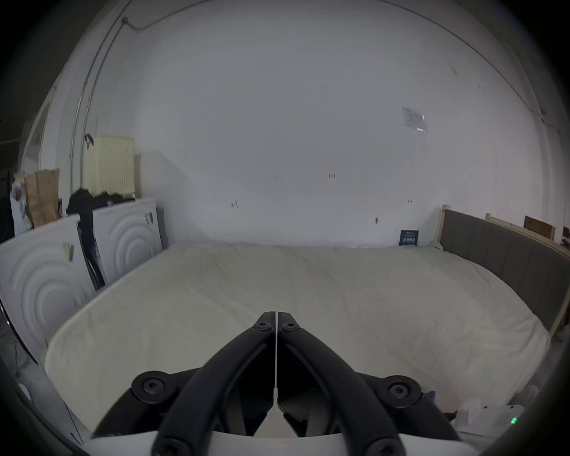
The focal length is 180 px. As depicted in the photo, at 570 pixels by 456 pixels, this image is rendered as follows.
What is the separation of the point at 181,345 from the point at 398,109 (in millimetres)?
1719

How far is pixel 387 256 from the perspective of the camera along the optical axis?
952 millimetres

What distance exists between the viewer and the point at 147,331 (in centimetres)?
35.8

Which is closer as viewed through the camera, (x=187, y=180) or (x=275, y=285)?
(x=275, y=285)

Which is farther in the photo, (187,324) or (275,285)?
(275,285)

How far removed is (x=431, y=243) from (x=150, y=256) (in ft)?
7.077

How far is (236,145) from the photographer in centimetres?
109.3

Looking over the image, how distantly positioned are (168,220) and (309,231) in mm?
1111

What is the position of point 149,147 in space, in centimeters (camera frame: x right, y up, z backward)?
(-111.2, 68.2, -111.1)

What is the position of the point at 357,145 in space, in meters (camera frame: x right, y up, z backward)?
(0.482, 0.546, -1.049)

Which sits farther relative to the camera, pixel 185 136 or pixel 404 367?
pixel 185 136

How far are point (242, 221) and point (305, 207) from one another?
43.7cm

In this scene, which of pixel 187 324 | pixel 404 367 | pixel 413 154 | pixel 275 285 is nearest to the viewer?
pixel 404 367

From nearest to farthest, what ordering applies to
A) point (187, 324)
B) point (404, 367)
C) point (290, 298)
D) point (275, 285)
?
point (404, 367) → point (187, 324) → point (290, 298) → point (275, 285)

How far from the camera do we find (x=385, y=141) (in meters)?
1.025

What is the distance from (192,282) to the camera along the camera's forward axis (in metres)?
0.643

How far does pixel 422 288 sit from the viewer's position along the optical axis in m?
0.591

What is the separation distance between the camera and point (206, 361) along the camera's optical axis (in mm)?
317

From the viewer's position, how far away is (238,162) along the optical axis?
1.118m

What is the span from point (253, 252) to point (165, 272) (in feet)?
1.599

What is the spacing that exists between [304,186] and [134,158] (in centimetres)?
148.5

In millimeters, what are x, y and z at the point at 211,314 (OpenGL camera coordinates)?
(-228, -266, -482)

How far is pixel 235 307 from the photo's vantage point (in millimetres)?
525
